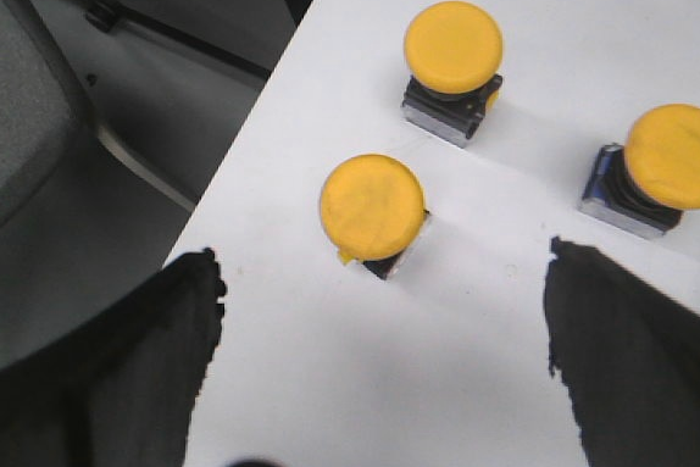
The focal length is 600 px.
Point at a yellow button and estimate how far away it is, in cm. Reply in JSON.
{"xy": [451, 39], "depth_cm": 22.9}
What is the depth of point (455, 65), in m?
0.226
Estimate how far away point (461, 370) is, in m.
0.264
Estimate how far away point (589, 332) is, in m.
0.101
